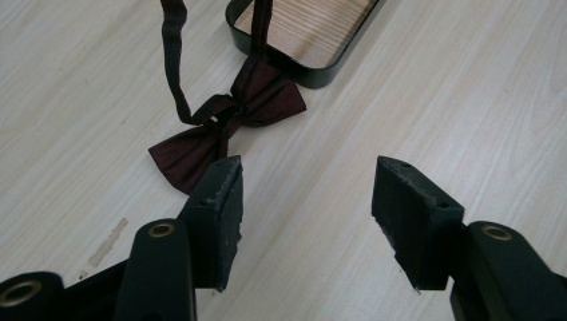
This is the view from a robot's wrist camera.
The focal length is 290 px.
Not the pixel distance, the real one: how far is the spot at (26, 149) from the spot at (312, 306)? I need it in centimeters. Answer in JSON.
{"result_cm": 25.3}
Would you say the spot at (312, 306) or the spot at (26, 149) is farther from the camera? Answer in JSON.
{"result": "spot at (26, 149)"}
the camera and the spot at (86, 84) less than 42 cm apart? Answer in JSON.
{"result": true}
Of the spot at (117, 52) and the spot at (244, 82), which sits deeper in the scene? Answer in JSON.
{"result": "spot at (117, 52)"}
